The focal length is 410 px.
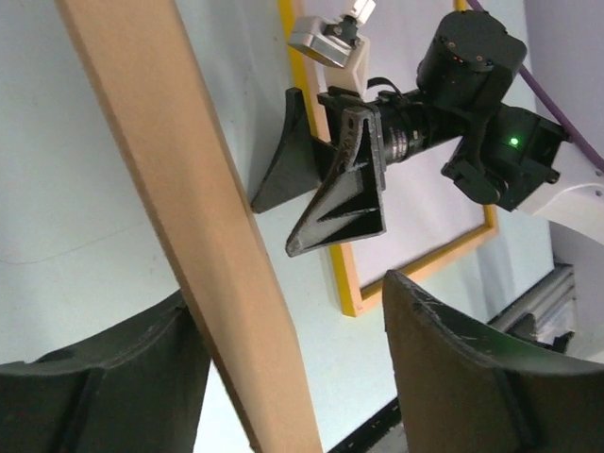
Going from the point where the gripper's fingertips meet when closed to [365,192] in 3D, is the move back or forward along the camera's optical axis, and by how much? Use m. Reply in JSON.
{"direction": "forward", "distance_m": 0.168}

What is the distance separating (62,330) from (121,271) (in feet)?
0.192

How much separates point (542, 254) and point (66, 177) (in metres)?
0.820

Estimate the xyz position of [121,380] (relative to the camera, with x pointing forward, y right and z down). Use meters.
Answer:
(0.070, -0.031, 0.027)

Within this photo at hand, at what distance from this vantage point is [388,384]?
20.65 inches

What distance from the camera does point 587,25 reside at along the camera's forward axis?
719 millimetres

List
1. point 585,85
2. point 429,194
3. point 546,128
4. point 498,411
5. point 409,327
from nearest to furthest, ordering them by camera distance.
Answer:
1. point 498,411
2. point 409,327
3. point 546,128
4. point 429,194
5. point 585,85

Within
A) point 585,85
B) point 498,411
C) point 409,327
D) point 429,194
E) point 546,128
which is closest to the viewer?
point 498,411

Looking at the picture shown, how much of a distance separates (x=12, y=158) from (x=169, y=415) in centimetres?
27.0

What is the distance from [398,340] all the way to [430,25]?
1.858ft

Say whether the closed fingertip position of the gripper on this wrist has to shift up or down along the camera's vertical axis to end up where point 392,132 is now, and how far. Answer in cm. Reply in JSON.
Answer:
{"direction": "up", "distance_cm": 9.8}

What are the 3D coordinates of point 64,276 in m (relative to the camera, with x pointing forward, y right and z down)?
(0.302, -0.176, 0.037)

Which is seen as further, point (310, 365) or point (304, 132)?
point (310, 365)

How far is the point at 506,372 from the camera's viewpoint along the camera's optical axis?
0.193ft

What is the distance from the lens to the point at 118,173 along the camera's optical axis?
324mm

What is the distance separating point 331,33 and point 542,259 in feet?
2.306

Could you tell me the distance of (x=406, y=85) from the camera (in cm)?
53.7

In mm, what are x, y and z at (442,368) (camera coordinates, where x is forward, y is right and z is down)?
(86, 30, 30)

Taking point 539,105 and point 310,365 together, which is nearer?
point 310,365

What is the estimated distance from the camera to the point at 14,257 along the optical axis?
283mm

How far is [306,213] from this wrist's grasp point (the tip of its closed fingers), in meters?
0.168

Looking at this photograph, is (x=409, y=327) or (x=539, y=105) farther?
(x=539, y=105)

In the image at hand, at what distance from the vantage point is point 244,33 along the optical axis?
39.2 cm

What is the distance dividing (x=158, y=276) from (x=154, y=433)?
274mm

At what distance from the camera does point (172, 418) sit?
3.75 inches

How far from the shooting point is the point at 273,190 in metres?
0.400

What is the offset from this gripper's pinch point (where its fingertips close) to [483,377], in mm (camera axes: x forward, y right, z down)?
(-83, 30, 5)
